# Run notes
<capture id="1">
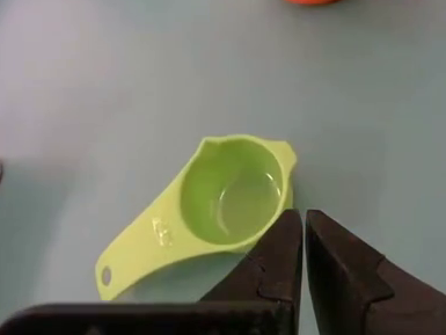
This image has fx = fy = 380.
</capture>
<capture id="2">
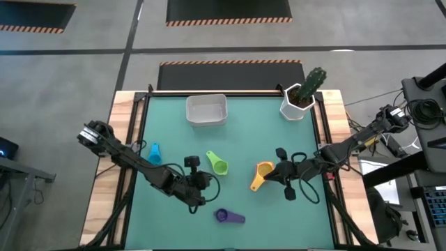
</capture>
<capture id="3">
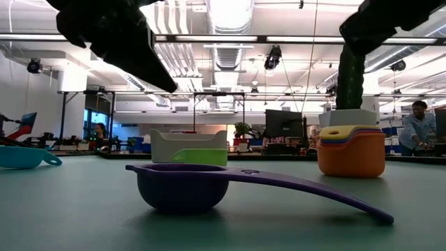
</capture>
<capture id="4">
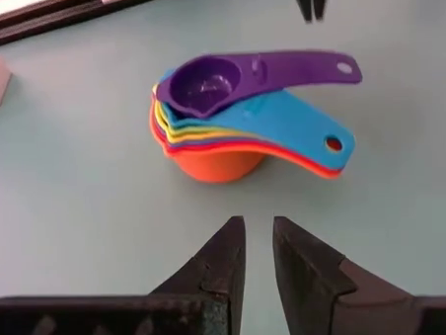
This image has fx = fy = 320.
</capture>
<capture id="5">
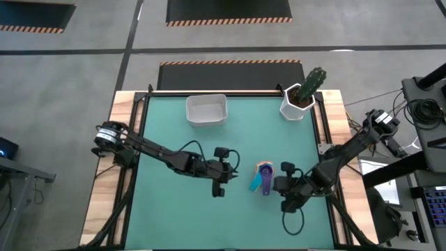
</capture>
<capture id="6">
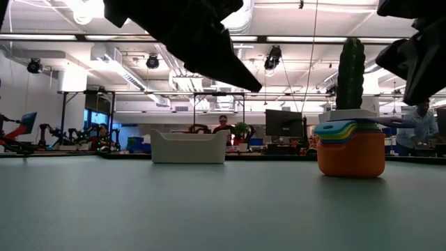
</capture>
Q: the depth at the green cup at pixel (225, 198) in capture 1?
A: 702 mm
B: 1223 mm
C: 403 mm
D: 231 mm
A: D: 231 mm
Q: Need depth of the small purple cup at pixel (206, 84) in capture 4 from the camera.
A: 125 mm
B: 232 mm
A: B: 232 mm
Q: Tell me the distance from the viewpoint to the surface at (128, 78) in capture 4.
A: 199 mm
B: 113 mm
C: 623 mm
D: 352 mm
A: D: 352 mm
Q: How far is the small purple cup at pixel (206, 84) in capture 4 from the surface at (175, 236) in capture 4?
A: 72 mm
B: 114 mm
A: B: 114 mm
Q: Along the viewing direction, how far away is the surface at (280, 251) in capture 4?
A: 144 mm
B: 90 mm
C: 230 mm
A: B: 90 mm
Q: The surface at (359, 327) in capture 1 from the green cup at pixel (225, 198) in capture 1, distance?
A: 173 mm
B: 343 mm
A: A: 173 mm
